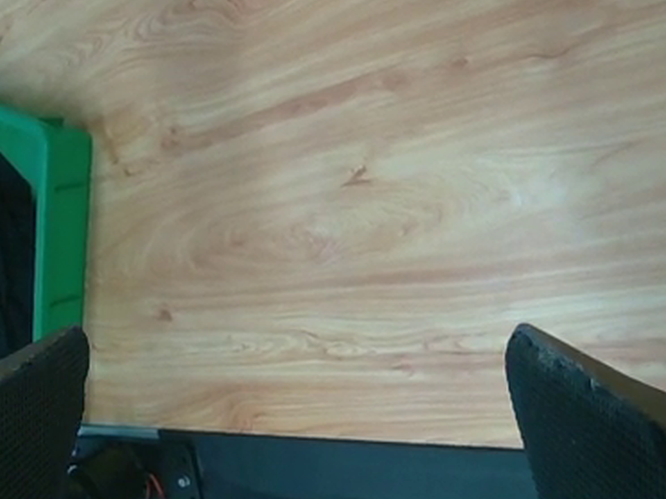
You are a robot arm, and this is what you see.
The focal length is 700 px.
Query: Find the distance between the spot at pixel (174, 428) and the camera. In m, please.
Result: 0.691 m.
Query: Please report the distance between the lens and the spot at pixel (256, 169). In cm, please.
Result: 56.3 cm.
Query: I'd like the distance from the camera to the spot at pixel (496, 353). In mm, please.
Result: 474 mm.
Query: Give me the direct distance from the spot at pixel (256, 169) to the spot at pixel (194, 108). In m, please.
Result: 0.085 m.
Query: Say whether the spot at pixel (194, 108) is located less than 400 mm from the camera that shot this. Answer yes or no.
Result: No.
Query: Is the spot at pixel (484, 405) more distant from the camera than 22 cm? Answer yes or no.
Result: Yes.
